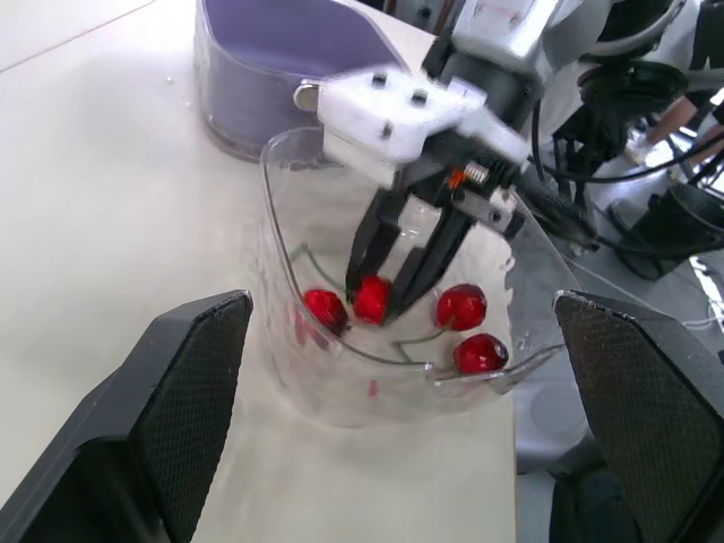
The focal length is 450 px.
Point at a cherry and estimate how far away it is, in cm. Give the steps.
Location: (481, 353)
Edges: (455, 358), (505, 348)
Size in the image = √((505 - 455)² + (358 - 348)²) = 51 px
Physical size ≈ 2.8 cm
Depth = focal length × physical size / size in the image = 450 × 2.8 / 51 = 24.7 cm
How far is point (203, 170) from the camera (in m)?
0.30
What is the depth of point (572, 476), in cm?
42.9
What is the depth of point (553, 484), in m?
0.43
